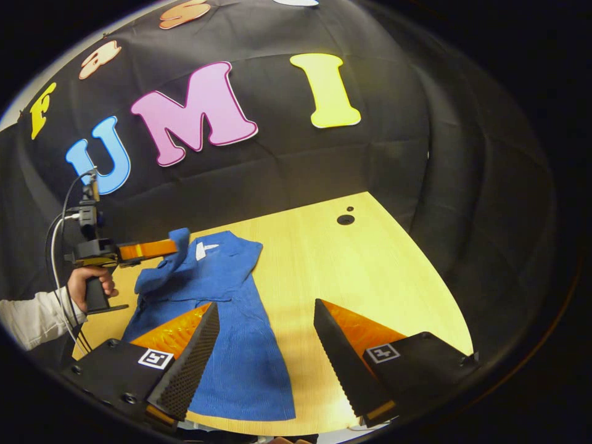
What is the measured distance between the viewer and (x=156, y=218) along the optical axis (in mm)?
662

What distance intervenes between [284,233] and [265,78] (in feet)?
1.703

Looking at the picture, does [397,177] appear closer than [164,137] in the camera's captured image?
No

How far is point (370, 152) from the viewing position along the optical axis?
1.916 feet

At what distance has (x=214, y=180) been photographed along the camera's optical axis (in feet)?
1.951

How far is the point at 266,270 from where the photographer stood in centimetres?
48.4

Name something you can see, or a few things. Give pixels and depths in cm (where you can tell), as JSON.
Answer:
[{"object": "white neck label", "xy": [203, 250], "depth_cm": 61.2}, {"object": "yellow wood-grain desk", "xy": [359, 277], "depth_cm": 39.7}, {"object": "white sleeve", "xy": [33, 317]}, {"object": "blue ribbed-weave jacket", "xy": [230, 320], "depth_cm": 35.4}]

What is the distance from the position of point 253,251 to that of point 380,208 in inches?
16.72

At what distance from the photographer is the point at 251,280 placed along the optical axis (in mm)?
450

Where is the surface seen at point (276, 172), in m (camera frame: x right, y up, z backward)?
(-0.058, 0.175, -0.605)

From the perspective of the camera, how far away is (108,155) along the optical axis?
425 millimetres

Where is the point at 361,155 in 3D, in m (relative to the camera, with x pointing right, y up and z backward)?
(0.218, 0.241, -0.590)

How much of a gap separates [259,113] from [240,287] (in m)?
0.516

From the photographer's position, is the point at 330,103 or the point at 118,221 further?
the point at 118,221

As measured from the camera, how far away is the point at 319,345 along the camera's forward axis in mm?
285

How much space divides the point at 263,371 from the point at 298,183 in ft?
1.945

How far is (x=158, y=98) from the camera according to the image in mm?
358

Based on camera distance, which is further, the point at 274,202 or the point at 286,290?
the point at 274,202
